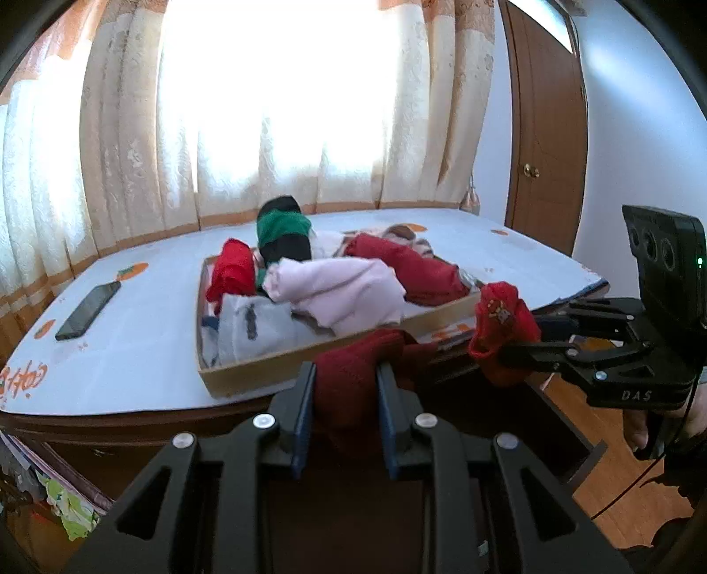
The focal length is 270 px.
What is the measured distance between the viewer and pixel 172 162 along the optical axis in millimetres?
476

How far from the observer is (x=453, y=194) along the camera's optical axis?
816 mm

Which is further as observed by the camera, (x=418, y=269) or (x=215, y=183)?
(x=215, y=183)

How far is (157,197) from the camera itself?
20.06 inches

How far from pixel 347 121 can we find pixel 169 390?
0.695 metres

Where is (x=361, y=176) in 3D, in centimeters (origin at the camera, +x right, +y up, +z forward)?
(4.0, 34.6, 69.6)

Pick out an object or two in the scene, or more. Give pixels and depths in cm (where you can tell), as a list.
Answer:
- phone (89, 311)
- white-covered table (124, 353): 23.7 cm
- open dark wooden drawer (566, 424)
- shallow cardboard tray (248, 375): 20.0 cm
- door (548, 133): 84.2 cm

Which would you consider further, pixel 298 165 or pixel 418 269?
pixel 298 165

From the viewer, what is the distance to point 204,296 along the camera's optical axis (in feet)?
1.014

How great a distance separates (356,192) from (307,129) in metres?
0.228

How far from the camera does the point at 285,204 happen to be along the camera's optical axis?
1.009 ft

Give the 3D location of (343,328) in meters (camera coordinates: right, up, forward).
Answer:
(-0.003, -0.023, 0.233)

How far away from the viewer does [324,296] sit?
0.757ft

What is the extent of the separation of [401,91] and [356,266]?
0.667 meters

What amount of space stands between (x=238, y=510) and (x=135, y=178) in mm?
720

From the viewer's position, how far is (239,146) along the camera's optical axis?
0.533 metres

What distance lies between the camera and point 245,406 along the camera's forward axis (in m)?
0.201

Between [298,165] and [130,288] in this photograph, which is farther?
[298,165]
